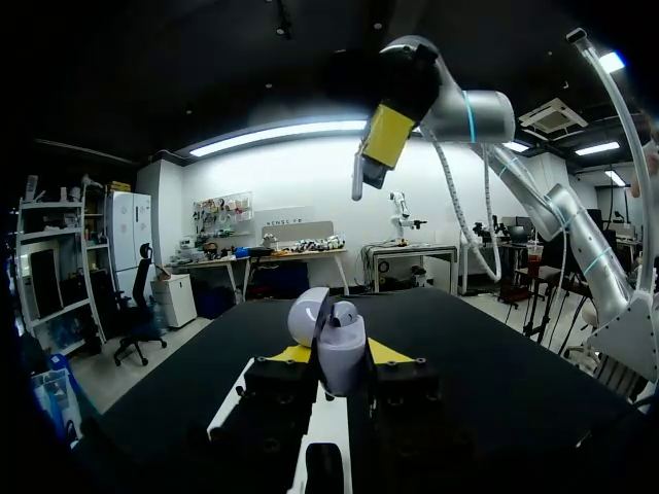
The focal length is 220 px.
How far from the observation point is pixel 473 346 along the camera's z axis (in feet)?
1.03

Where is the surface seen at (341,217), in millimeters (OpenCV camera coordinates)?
(-49, -588, 3047)

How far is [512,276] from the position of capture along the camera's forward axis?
101.22 inches

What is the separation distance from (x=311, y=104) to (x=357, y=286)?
2796 mm

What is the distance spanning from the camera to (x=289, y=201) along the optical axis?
3.02 m

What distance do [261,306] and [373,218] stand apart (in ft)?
8.54

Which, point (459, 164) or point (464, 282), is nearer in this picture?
point (464, 282)

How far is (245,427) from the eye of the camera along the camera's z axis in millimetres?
48

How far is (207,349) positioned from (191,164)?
13.408ft

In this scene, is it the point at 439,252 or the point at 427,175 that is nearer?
the point at 439,252

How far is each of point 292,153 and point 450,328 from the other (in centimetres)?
329.4

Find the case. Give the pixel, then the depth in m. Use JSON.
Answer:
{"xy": [340, 351], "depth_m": 0.092}

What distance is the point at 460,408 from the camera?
0.19 meters

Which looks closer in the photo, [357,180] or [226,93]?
[357,180]

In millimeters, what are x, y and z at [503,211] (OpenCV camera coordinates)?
(2773, -836, 3010)

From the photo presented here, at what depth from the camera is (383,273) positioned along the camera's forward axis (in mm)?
2859

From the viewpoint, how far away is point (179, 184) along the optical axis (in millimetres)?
2897

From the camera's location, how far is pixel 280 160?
2.99 m

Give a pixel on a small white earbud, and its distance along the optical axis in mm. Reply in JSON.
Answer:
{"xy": [345, 310], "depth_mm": 112}
